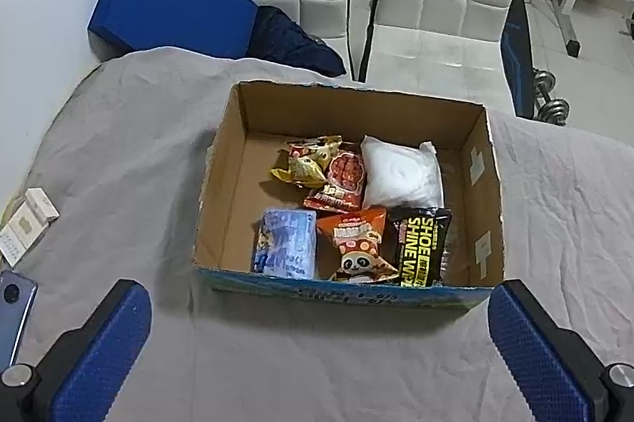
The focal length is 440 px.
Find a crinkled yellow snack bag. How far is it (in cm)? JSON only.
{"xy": [308, 161], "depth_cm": 56.1}
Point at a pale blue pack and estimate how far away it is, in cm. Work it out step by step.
Location: (284, 241)
Endpoints: (256, 242), (316, 245)
Size in the image = sqrt((316 - 256)**2 + (245 - 242)**2) = 60 px
Real size ~ 7.7 cm
Depth = focal length * real size / size in the image = 440 * 7.7 / 60 = 56.5 cm
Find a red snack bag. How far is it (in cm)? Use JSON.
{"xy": [340, 182], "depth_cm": 57.3}
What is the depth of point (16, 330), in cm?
44.9
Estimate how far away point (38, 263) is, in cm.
50.2
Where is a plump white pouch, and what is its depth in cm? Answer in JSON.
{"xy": [401, 173], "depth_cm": 54.5}
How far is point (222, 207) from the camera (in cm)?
54.2
